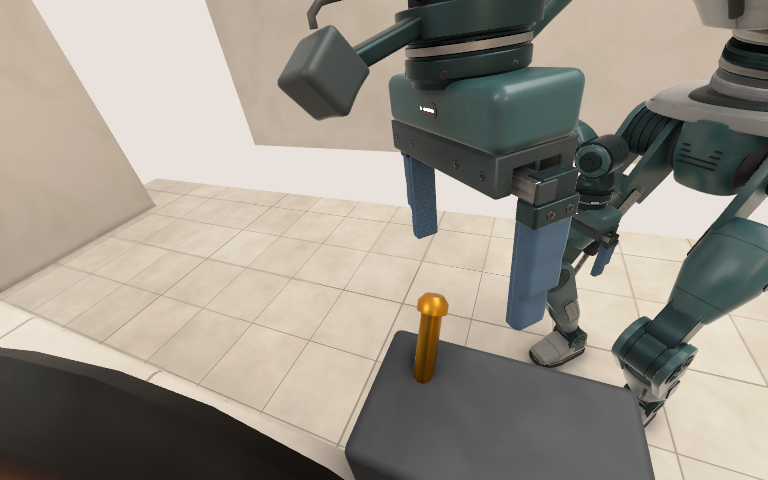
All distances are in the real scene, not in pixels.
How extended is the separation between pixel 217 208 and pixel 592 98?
8.895ft

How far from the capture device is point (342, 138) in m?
3.014

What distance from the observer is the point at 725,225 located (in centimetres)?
56.5

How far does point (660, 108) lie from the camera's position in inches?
24.80

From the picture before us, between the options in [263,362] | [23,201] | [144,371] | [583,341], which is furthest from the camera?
[23,201]

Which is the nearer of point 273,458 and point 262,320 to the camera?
point 273,458

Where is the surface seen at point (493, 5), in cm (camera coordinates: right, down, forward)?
(4.3, -9.3, 12.7)

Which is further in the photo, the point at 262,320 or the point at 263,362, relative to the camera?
the point at 262,320

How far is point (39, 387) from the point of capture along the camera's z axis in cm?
12.9

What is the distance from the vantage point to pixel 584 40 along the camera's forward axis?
1.964 m

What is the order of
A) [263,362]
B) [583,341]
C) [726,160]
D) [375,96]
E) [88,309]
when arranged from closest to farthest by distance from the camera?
[726,160] → [583,341] → [263,362] → [88,309] → [375,96]

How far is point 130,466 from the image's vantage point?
107 millimetres

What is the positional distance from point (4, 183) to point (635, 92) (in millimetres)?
3718

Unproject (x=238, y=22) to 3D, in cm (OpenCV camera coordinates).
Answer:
(-124.7, -186.3, 273.4)

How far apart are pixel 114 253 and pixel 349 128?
199.0 cm

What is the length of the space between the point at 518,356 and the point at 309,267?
1064 mm

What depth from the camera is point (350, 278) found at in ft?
5.193

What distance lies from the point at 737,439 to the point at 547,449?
1171 mm

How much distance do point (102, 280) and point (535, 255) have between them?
2.321 metres

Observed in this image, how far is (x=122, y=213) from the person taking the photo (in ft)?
7.487

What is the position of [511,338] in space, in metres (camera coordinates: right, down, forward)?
(0.486, 0.376, 1.217)

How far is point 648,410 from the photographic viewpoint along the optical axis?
2.870 ft

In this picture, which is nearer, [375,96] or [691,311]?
[691,311]
